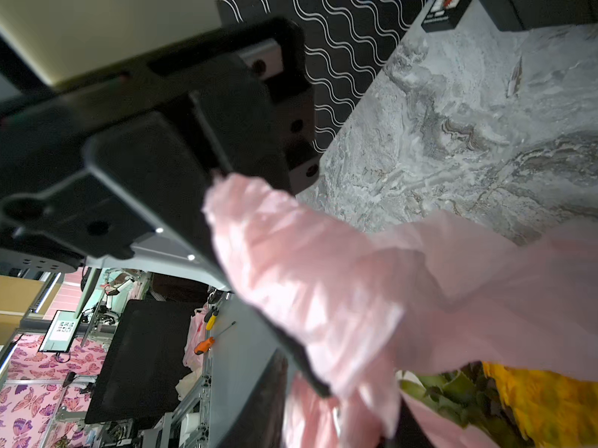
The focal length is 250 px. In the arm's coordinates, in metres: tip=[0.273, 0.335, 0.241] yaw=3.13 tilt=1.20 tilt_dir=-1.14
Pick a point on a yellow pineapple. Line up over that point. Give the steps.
Yellow pineapple: at (560, 407)
Spot straight below the gripper: (487, 372)
Offset right in the image ≈ 0.037 m
Offset up in the image ≈ -0.018 m
Image right, in the arm's axes = (cos(yaw), sin(yaw)) = (cos(3.13), sin(3.13)) = (-1.000, 0.012)
Image up, in the arm's axes = (-sin(yaw), cos(yaw)) = (-0.012, -1.000)
Move = offset right × image right + offset up × image up = 0.037 × (-1.000, 0.012) + (-0.018) × (-0.012, -1.000) = (-0.037, 0.018) m
New position = tip + move = (0.273, 0.335) + (-0.037, 0.018) = (0.236, 0.353) m
Length of the move = √((-0.037)² + 0.018²) = 0.041 m
Lined up to begin with (within 0.02 m)? 0.041 ≥ 0.02, so no
